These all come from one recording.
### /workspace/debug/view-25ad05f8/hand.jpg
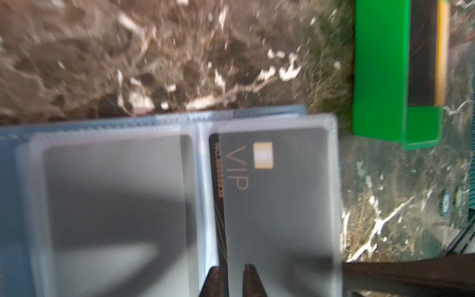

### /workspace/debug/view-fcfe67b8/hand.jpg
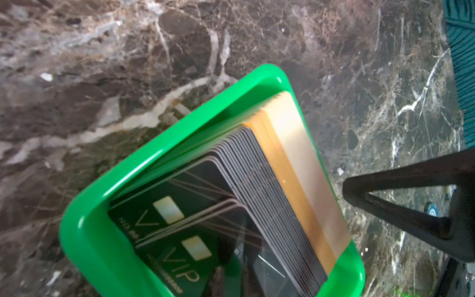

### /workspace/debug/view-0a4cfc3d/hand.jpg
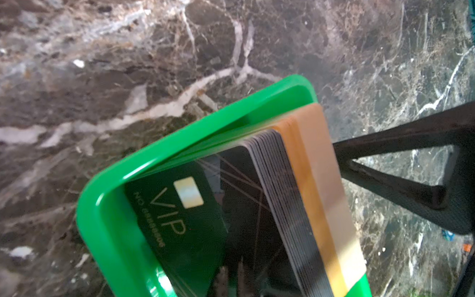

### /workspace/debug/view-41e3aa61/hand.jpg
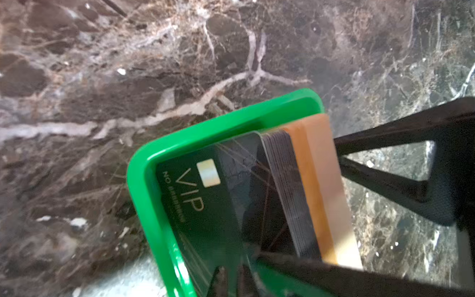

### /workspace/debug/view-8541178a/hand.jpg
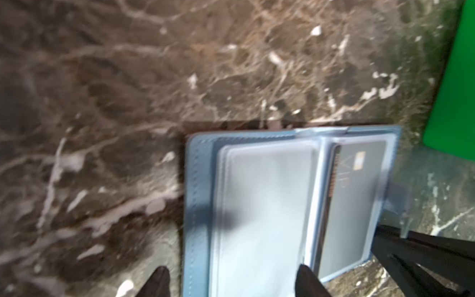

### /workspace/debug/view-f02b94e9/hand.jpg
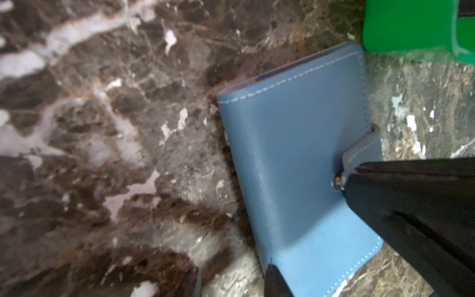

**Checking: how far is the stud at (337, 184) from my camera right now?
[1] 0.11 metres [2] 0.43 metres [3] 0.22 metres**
1

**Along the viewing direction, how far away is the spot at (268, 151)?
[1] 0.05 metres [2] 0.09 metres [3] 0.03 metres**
2

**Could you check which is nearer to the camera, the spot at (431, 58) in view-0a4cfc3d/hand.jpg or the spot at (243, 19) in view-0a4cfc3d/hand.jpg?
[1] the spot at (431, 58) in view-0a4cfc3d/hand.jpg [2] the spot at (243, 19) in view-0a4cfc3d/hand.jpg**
2

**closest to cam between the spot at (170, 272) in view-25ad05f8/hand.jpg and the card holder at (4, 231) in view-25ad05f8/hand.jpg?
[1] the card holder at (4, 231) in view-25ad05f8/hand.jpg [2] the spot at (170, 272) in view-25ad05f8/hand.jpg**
1

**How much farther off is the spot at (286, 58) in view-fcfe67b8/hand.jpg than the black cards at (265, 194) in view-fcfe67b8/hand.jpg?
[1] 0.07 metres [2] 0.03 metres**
1

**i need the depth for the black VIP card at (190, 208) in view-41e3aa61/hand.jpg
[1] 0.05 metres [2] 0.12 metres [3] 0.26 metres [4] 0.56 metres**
2

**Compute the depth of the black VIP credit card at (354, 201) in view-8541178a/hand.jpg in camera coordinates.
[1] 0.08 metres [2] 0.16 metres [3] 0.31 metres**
2

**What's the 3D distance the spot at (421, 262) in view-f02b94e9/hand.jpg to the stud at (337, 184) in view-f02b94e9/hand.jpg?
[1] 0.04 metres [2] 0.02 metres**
1

